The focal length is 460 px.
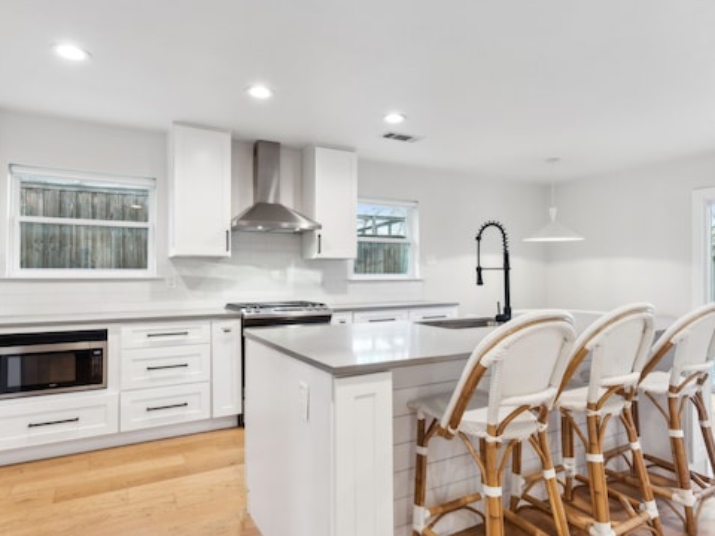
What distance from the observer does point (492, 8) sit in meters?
2.20

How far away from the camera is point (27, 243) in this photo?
11.8 ft

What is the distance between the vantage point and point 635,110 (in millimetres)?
3513

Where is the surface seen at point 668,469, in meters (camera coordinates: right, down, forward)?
(1.63, 1.06, 2.39)

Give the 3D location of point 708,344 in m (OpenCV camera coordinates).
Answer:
(1.67, 0.37, 2.19)

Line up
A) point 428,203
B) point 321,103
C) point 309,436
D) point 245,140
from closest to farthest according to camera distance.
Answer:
point 309,436, point 321,103, point 245,140, point 428,203

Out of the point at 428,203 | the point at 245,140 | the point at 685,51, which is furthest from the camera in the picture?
the point at 428,203

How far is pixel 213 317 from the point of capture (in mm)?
3539

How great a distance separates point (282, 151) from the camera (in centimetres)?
449

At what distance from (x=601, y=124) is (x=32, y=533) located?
15.1 feet

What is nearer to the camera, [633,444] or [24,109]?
[633,444]

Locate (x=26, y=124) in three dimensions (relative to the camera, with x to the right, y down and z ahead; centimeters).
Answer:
(-250, -108, 354)

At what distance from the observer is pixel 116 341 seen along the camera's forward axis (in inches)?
127

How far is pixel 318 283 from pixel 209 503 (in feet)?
8.32

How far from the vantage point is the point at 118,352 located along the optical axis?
10.6 ft

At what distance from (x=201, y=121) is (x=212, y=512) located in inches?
111

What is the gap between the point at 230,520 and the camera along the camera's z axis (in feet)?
7.33

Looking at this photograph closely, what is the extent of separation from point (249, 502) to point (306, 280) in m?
2.57

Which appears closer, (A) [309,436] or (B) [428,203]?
(A) [309,436]

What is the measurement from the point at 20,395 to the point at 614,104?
4.50 m

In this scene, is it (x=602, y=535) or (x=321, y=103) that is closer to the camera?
(x=602, y=535)

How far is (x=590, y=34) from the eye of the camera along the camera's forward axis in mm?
2418

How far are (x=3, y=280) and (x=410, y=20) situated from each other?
11.0 ft
